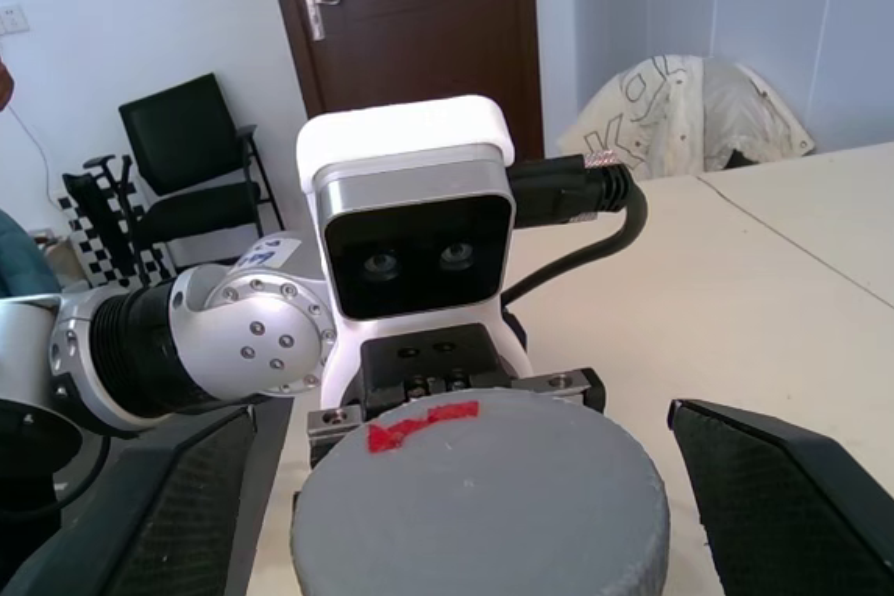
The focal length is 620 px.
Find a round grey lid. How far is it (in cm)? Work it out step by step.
Position in the image: (481, 554)
Edges: (292, 546), (666, 546)
Apparent size = 666 - 292 = 374 px
Physical size ≈ 4.4 cm
Depth = focal length × physical size / apparent size = 620 × 4.4 / 374 = 7.3 cm
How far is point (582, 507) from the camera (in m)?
0.073
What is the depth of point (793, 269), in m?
0.458
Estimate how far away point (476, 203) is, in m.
0.132
